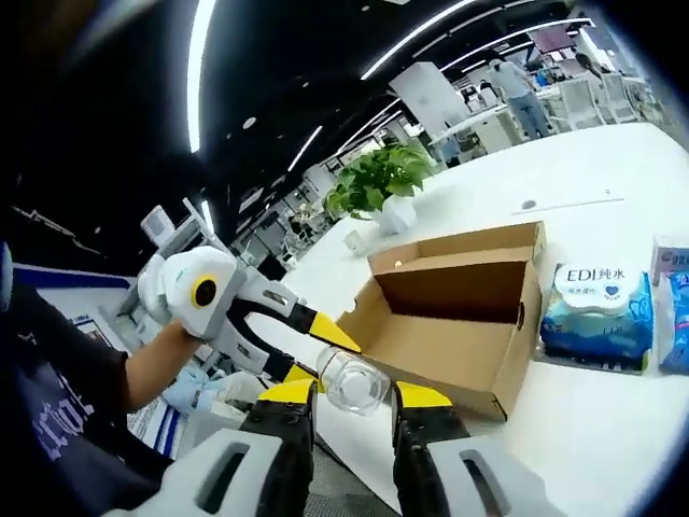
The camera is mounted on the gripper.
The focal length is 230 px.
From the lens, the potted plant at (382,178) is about 66 centimetres away.
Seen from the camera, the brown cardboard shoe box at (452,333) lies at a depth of 31 centimetres.
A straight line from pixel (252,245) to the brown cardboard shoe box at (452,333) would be 574 centimetres long.
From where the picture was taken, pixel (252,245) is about 528 centimetres away.
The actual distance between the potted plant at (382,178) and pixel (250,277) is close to 59 centimetres.
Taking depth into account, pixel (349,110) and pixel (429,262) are 573 centimetres apart.
